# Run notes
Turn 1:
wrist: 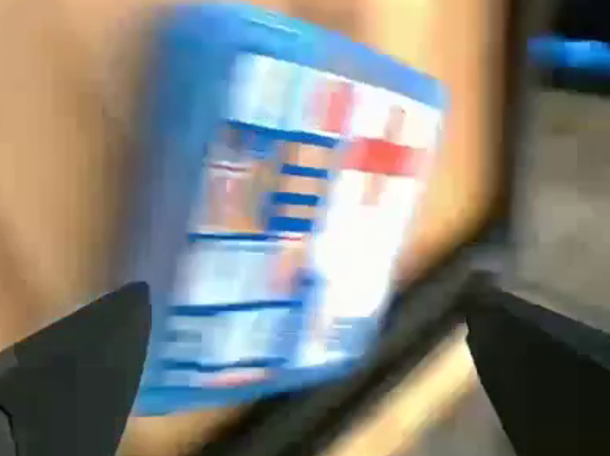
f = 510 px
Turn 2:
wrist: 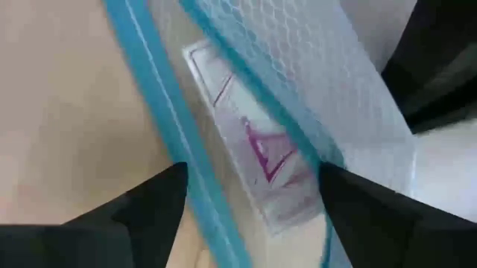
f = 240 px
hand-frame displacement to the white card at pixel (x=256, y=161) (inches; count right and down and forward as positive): (-0.1, 0.0, 0.5)
